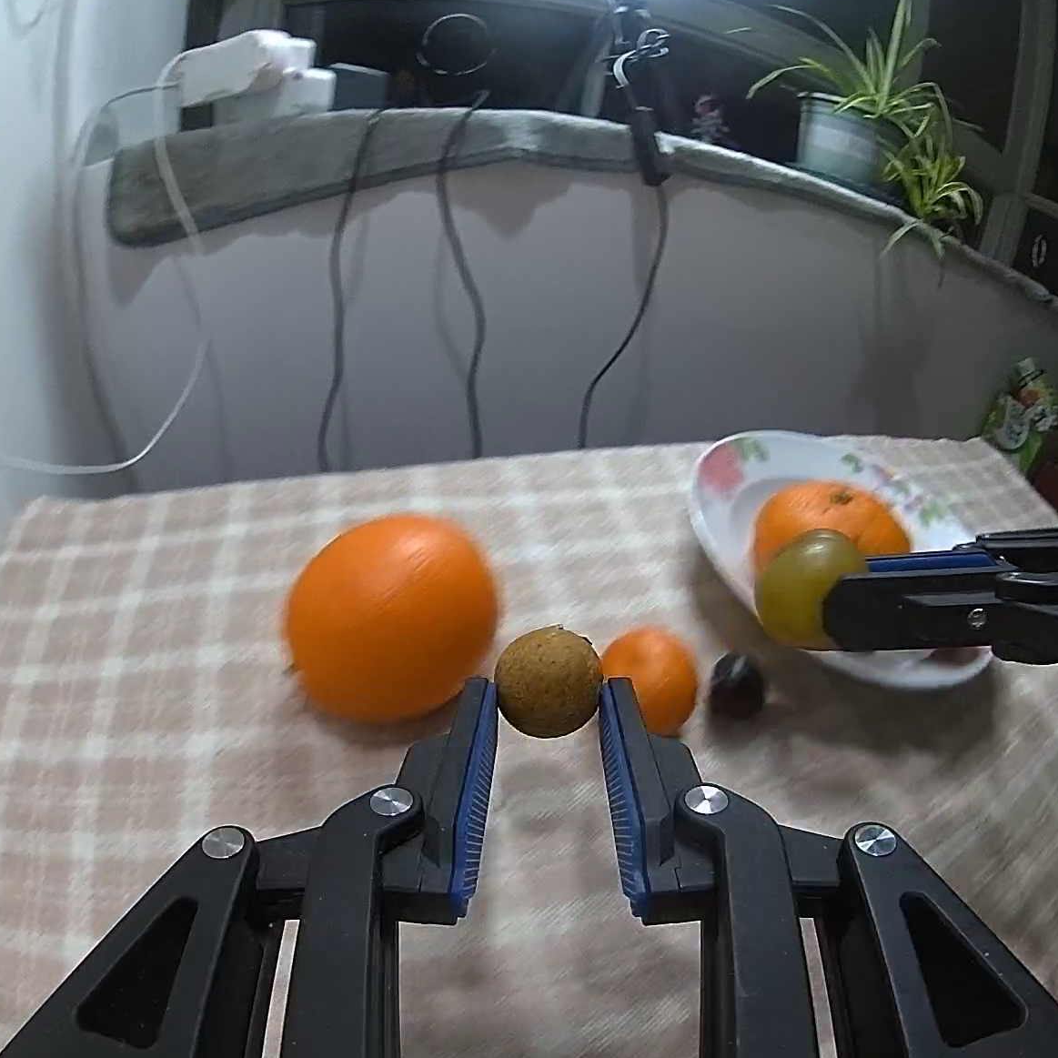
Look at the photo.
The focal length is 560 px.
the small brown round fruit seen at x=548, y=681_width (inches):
0.9
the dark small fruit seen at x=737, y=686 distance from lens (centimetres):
19.2
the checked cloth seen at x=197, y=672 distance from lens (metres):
0.182
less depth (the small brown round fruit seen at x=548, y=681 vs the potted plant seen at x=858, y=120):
small brown round fruit
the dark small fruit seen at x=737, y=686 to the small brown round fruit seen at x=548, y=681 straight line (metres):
0.104
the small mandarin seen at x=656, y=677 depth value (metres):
0.174
